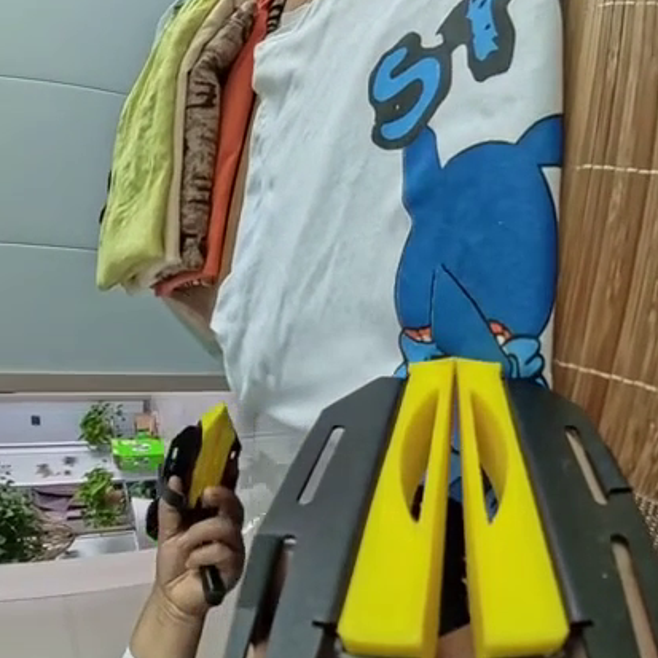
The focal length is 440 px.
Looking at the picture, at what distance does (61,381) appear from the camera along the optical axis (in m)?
1.511

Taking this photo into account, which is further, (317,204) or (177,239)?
(177,239)

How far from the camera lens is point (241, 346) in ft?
1.092

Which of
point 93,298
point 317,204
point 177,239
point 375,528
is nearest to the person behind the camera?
point 375,528

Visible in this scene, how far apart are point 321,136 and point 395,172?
0.086 metres

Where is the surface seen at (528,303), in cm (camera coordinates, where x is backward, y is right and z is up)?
(-13.2, 6.3, 0.9)

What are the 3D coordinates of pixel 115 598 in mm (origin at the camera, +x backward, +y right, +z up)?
(-1554, -944, -1023)

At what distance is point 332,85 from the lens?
26.8 cm

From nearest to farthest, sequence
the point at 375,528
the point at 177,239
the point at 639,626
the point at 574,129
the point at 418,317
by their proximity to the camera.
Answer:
the point at 639,626, the point at 375,528, the point at 574,129, the point at 418,317, the point at 177,239

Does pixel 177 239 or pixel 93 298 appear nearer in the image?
pixel 177 239

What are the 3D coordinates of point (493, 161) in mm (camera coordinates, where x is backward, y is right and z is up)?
(-149, 56, 62)

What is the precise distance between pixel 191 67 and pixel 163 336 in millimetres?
1342

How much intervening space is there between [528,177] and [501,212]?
15 millimetres

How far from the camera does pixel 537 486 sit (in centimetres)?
7.2

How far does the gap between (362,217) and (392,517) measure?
17.6 centimetres

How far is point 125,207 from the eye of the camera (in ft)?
1.736

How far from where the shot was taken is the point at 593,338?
12.3cm

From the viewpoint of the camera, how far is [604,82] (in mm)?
122

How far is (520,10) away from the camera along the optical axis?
14.0 cm

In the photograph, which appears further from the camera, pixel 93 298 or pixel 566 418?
pixel 93 298

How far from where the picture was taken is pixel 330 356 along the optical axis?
0.244 meters

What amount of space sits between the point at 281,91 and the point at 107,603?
1937mm
